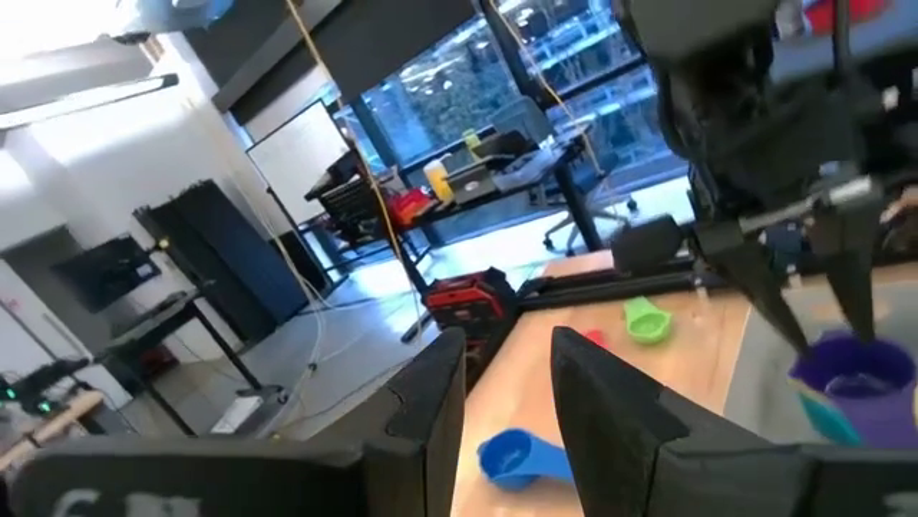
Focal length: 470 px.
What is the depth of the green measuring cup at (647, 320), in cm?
59.3
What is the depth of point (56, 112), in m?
3.085
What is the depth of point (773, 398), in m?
0.429
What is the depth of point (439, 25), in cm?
332.4
